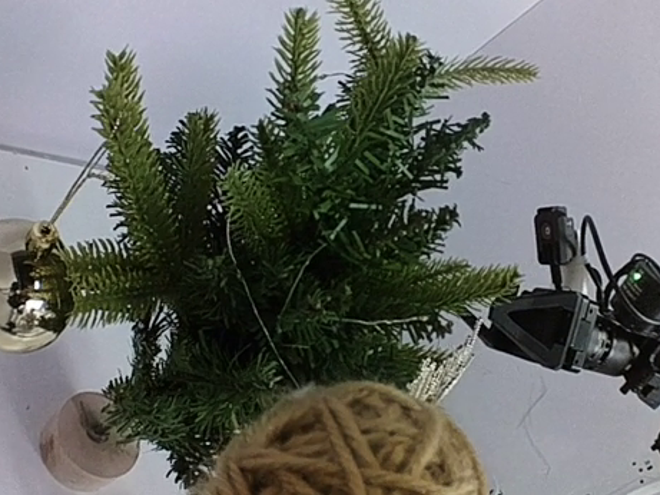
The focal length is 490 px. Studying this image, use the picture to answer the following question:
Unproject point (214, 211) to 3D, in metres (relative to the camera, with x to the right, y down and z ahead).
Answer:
(-0.053, -0.016, 0.218)

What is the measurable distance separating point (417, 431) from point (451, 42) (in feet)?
2.88

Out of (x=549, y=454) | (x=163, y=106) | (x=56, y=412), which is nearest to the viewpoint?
(x=56, y=412)

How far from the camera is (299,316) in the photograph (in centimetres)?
16.2

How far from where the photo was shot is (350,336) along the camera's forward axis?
18.7 cm

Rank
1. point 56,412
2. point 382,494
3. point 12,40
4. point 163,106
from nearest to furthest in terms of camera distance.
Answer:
point 382,494 < point 56,412 < point 12,40 < point 163,106

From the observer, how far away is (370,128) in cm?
18.9

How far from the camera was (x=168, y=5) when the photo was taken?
0.48 metres

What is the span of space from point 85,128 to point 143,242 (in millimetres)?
484

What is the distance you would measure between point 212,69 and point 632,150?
2.347 ft

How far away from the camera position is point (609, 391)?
0.77m

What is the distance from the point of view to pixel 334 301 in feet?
0.57

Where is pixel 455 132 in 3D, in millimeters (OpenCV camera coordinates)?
(57, -53, 214)

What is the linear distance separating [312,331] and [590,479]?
888 millimetres

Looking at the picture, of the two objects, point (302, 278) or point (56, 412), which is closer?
point (302, 278)

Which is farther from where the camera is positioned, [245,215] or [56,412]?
[56,412]

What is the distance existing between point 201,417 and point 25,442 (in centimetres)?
25.3

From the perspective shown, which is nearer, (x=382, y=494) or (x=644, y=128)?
(x=382, y=494)

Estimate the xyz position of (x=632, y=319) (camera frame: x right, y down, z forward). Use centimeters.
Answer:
(28.4, 7.0, 39.5)

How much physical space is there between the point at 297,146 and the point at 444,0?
0.68 metres

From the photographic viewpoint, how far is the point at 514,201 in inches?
33.77

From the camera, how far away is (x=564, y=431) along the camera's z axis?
2.633ft

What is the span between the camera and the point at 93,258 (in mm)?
172
